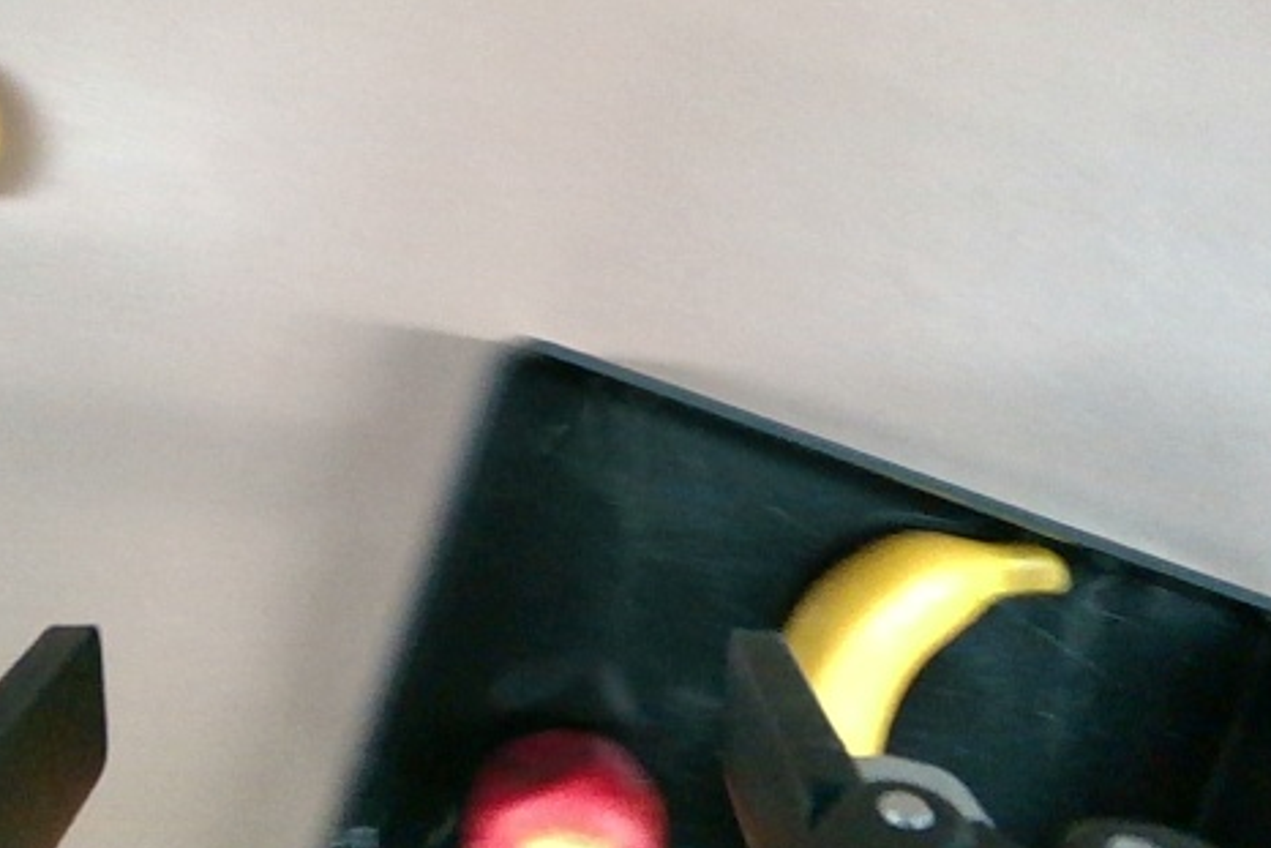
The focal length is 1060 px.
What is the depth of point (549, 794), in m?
0.352
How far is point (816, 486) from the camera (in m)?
0.404
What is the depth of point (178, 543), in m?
0.425
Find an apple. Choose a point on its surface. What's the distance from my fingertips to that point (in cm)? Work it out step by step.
Where the fingertips would meet: pixel (414, 686), depth: about 16.4 cm
Apple: pixel (560, 833), depth: about 34.7 cm
Ahead = object depth - fingertip depth = 34.7 - 16.4 = 18.3 cm
Right of the fingertips: about 3.7 cm
Down from the fingertips: about 11.8 cm
Straight-line distance = sqrt(ahead^2 + right^2 + down^2) = sqrt(18.3^2 + 3.7^2 + 11.8^2) = 22.1 cm
